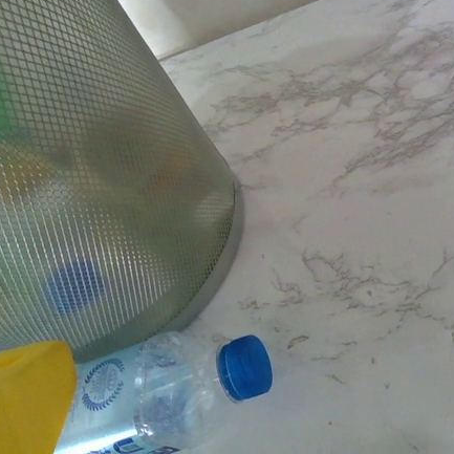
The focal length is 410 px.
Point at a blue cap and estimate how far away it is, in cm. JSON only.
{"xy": [243, 362], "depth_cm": 21.7}
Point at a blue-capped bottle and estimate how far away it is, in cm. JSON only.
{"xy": [154, 396], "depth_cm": 21.8}
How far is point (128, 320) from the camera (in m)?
0.255
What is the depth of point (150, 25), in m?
0.523
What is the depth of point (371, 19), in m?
0.414
